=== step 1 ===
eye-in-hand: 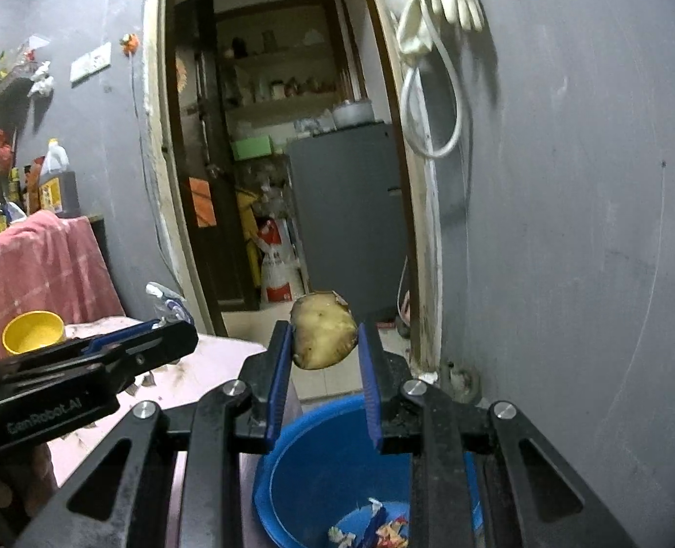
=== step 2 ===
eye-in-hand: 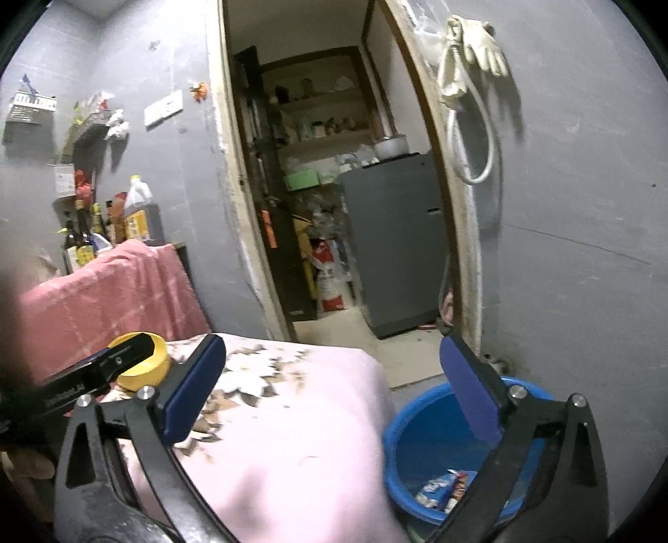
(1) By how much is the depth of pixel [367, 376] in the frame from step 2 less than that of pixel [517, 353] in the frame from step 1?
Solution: 0.27 m
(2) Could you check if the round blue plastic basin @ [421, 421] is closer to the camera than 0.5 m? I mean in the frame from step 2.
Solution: yep
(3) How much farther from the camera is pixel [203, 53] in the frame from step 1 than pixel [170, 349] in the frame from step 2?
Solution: 0.75 m
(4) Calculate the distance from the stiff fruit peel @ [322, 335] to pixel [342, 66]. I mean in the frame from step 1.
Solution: 2.09 m
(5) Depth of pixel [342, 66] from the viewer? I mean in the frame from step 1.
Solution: 1.66 m
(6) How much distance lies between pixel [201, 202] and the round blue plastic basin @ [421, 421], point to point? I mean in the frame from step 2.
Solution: 0.84 m
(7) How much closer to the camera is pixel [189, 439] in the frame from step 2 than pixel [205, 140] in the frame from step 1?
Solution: 1.14 m
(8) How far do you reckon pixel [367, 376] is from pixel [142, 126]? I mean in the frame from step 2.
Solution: 1.07 m
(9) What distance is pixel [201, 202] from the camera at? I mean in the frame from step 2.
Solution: 0.75 m
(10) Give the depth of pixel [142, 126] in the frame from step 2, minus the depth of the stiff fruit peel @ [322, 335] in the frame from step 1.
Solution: 0.55 m
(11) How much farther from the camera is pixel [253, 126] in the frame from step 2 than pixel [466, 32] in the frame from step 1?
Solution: 0.94 m
